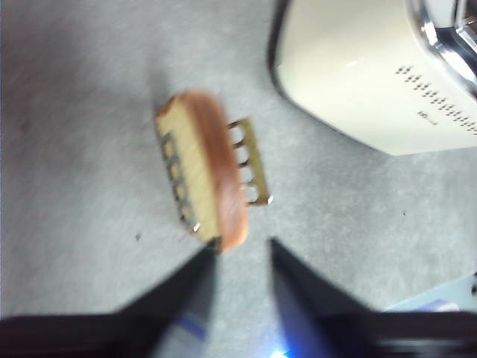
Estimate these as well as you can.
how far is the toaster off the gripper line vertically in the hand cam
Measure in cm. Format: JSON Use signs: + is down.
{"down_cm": -5.3}
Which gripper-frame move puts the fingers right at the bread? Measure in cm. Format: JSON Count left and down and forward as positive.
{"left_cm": 2.7, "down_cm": -0.2, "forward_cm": 9.9}
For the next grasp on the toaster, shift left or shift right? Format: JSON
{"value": "right"}
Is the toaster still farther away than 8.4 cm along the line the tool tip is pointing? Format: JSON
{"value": true}
